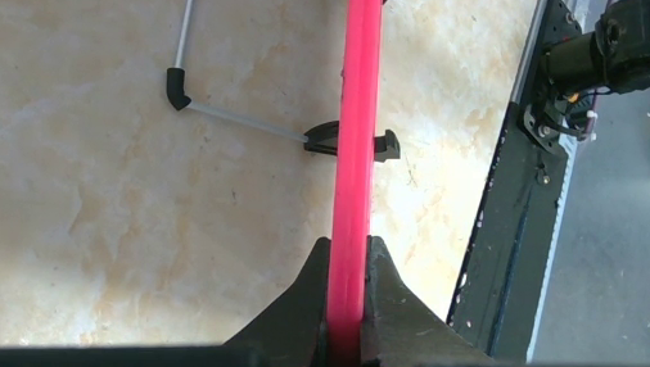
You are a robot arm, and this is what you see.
For the point at (596, 37) and the point at (170, 332), whose distance to the camera is larger?
a) the point at (596, 37)
b) the point at (170, 332)
a
is the point at (551, 221) closer than 95 centimeters to the camera
a) No
b) Yes
b
Depth to the point at (445, 53), please.
a) 52.4 centimeters
b) 25.1 centimeters
a
Guess how far the point at (202, 72) is from the lens.
a) 36.2 centimeters
b) 13.9 centimeters
c) 22.4 centimeters
a
Is the distance from the camera to the point at (319, 30) smaller than the distance from the camera to the point at (152, 216)?
a) No
b) Yes
a
